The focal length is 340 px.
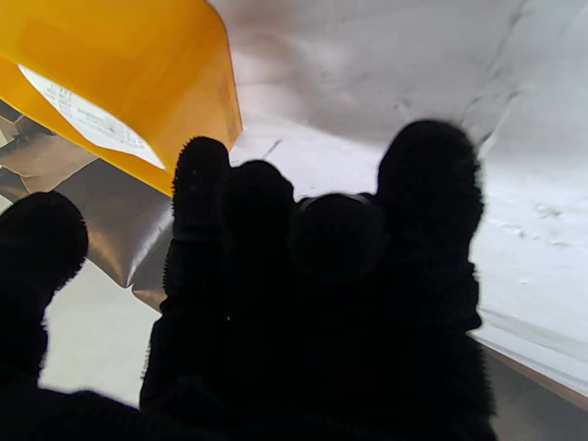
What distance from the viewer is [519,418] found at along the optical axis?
0.419 m

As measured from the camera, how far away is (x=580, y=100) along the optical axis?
9.8 cm

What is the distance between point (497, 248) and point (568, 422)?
377 millimetres

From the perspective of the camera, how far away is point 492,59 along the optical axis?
99mm

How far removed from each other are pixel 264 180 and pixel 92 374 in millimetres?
517

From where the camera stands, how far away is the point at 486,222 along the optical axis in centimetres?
17.7

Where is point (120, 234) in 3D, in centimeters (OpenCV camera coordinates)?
(-28.9, 2.3, 53.0)

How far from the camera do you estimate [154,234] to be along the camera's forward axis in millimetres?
524

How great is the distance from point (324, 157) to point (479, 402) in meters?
0.149

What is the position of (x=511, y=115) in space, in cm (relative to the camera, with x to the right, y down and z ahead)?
(6.8, -3.3, 11.3)

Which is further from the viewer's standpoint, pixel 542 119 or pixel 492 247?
pixel 492 247

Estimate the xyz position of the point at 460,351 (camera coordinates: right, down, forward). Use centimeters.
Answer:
(3.3, 2.6, 7.0)

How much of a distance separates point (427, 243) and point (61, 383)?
562mm

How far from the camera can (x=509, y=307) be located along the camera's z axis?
0.889 ft

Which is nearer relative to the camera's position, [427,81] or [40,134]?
[427,81]

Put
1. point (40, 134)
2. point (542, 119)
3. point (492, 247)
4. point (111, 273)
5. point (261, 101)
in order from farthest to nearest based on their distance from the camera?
point (40, 134), point (111, 273), point (492, 247), point (261, 101), point (542, 119)

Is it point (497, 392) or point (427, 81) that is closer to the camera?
point (427, 81)

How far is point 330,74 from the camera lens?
0.134 meters

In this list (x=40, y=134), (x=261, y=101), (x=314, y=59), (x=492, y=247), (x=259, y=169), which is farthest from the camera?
(x=40, y=134)

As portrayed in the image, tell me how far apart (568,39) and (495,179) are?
0.065 m

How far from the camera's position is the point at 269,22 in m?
0.124

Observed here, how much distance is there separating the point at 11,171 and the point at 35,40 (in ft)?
2.237

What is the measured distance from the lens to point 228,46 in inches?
5.78
